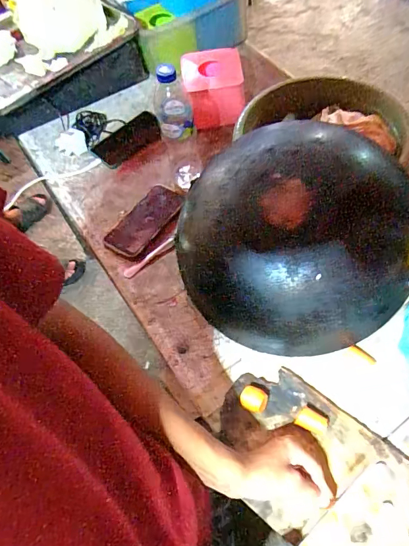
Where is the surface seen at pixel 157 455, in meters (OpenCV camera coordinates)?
(-0.045, 0.180, 0.378)

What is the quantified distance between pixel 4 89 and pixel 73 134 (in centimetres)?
18.4

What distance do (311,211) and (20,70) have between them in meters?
0.72

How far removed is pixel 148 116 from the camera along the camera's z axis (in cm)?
83.5

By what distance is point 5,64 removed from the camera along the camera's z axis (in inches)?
34.56

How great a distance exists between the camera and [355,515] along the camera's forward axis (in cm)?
44.2

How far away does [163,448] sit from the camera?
38.0cm

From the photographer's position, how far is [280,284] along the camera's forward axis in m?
0.50

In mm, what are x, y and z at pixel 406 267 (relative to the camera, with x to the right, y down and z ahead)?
(292, -8, 526)

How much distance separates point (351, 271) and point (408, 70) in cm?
227.4

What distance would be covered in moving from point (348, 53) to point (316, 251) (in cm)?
252.5

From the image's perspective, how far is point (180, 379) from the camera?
0.58 meters

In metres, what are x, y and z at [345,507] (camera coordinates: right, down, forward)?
(0.175, 0.290, 0.448)

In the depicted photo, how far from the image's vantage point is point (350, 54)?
8.015ft

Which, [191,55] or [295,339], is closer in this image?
[295,339]

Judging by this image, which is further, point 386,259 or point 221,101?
point 221,101

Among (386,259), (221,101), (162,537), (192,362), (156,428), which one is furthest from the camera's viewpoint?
(221,101)

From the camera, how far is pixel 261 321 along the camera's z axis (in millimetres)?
543

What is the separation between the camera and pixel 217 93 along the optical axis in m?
0.80

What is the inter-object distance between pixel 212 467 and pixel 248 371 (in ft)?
0.64

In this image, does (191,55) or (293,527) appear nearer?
(293,527)

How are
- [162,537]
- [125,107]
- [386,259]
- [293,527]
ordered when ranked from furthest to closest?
[125,107] → [386,259] → [293,527] → [162,537]

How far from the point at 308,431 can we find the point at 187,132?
515 millimetres
